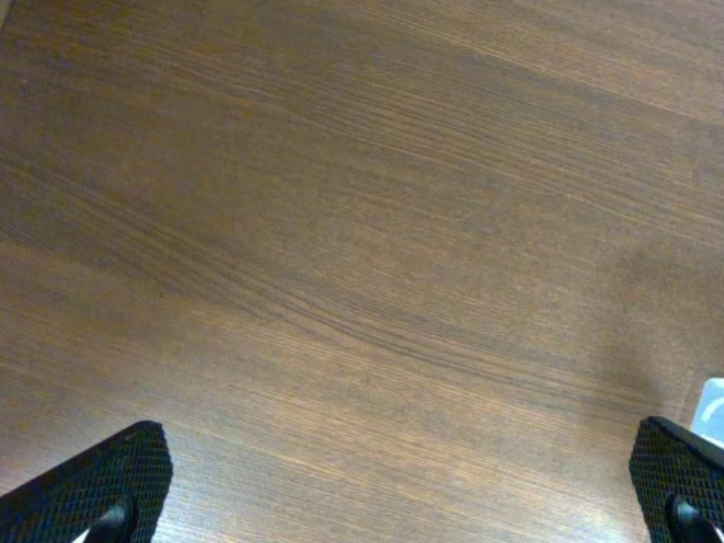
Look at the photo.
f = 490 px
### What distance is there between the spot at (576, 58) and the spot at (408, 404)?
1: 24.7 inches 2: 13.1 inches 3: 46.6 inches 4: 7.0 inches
2

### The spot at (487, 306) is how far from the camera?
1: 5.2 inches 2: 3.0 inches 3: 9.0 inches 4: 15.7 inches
4

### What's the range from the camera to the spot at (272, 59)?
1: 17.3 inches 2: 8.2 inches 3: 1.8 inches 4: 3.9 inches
1

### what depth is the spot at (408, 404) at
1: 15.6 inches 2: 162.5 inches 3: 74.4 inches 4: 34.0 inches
1

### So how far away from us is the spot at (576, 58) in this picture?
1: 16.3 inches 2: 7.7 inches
1

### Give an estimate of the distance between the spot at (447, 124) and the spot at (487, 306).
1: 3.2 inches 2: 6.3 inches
2

